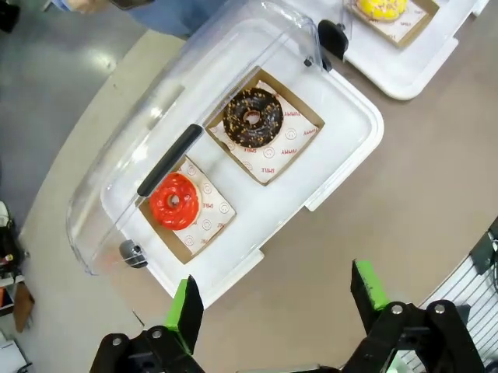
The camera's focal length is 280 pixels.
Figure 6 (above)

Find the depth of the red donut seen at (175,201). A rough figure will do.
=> About 46 centimetres.
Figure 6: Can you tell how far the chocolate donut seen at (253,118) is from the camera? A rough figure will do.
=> About 43 centimetres.
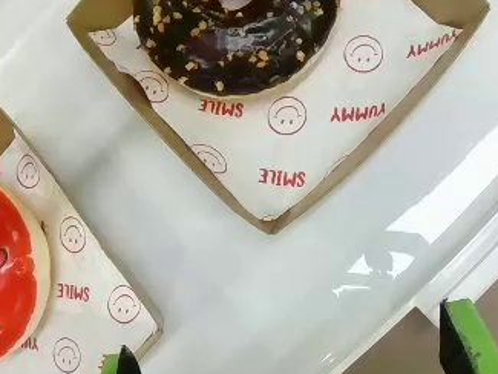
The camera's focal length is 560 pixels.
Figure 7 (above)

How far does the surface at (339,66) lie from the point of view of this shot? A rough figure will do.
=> About 24 centimetres.
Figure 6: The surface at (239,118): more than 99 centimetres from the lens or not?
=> No.
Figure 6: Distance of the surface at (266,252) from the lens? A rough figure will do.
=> About 45 centimetres.
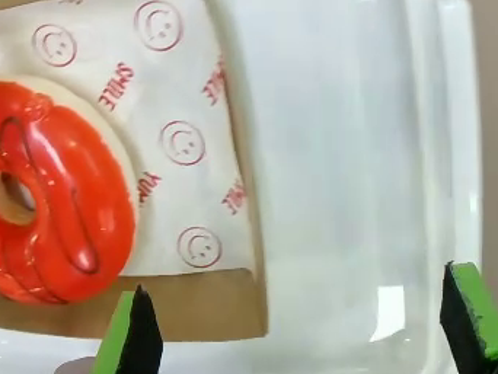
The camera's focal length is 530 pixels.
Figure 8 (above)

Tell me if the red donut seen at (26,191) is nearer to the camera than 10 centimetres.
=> No.
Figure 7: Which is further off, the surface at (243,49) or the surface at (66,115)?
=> The surface at (66,115).
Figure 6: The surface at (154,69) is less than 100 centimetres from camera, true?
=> No.
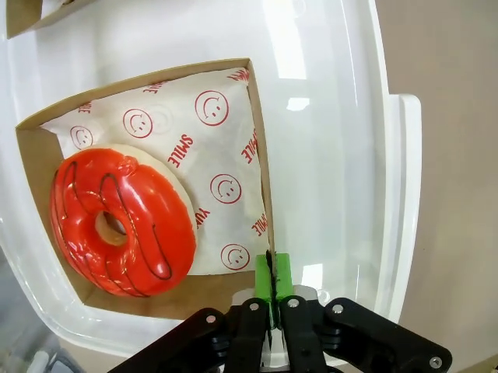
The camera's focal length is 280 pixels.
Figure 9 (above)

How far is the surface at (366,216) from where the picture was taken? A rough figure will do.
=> About 15 centimetres.
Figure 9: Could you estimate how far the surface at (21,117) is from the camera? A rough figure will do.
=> About 15 centimetres.
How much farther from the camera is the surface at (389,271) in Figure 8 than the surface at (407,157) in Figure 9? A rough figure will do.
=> 8 centimetres.
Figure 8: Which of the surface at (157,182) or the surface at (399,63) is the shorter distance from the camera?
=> The surface at (399,63).
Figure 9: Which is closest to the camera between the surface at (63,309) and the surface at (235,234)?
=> The surface at (235,234).
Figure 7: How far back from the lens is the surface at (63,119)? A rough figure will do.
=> About 27 centimetres.
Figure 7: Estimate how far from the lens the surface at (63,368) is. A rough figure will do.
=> About 26 centimetres.
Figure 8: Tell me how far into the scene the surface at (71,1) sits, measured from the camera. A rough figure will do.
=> About 17 centimetres.
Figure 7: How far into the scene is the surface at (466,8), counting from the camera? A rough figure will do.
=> About 22 centimetres.
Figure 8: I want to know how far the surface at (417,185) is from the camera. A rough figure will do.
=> About 19 centimetres.
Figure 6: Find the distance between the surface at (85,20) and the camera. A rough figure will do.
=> About 172 centimetres.
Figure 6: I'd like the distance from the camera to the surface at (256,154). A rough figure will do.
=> About 44 centimetres.
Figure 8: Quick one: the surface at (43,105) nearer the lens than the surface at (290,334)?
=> Yes.
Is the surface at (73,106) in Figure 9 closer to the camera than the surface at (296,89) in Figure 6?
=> Yes.
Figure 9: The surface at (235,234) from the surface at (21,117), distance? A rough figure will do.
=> About 18 centimetres.
